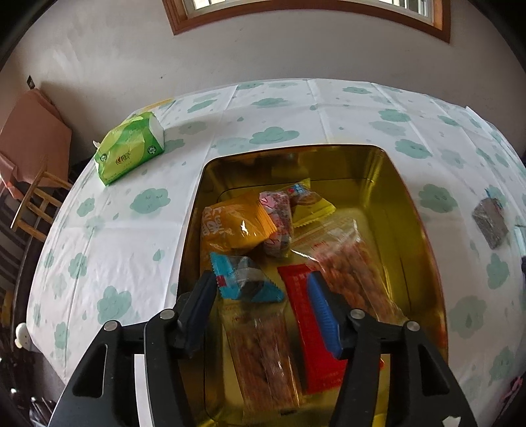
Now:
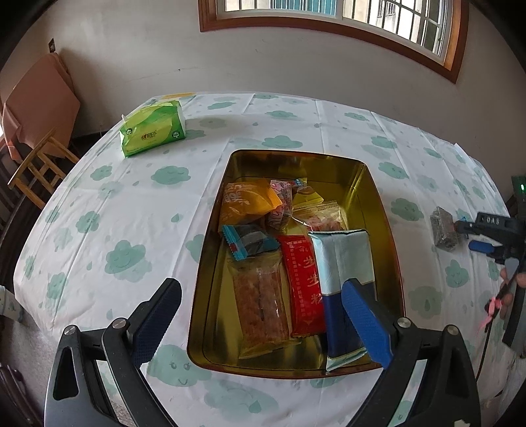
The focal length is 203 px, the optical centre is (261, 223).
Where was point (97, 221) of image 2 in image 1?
[85, 265]
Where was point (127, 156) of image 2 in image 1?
[107, 185]
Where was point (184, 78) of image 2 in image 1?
[168, 85]
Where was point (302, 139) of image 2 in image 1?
[298, 126]
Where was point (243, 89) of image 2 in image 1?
[230, 83]
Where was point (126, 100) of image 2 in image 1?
[115, 118]
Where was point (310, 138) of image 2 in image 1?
[307, 124]
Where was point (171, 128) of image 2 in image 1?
[145, 145]
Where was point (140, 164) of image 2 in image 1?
[120, 191]
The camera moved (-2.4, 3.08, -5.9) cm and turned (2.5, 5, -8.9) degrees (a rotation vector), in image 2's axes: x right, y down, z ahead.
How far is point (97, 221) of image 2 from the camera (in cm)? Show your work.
Match in image 1: (85, 265)
Lens distortion: too large to triangulate
Estimated depth ~ 24.1 cm
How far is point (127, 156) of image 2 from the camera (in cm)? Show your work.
Match in image 1: (107, 185)
Lens distortion: too large to triangulate
Estimated depth ~ 33.1 cm
